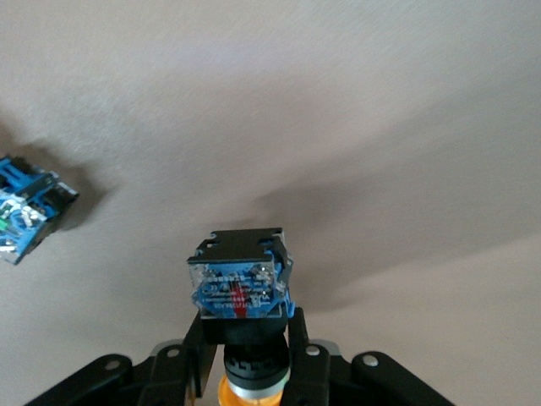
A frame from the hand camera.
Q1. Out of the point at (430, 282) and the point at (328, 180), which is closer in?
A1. point at (328, 180)

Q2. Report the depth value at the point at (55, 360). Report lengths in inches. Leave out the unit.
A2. 8.6

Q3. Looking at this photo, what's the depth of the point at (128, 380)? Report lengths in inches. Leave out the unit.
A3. 4.2

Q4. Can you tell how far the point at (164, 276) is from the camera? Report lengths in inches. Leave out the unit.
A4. 7.4

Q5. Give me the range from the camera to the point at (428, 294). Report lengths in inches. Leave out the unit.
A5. 7.5

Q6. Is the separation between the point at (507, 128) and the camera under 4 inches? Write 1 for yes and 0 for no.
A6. 0

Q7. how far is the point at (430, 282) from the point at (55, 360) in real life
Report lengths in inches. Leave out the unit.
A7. 9.7

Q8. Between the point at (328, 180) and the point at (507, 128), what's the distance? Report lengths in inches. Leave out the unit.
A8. 3.4

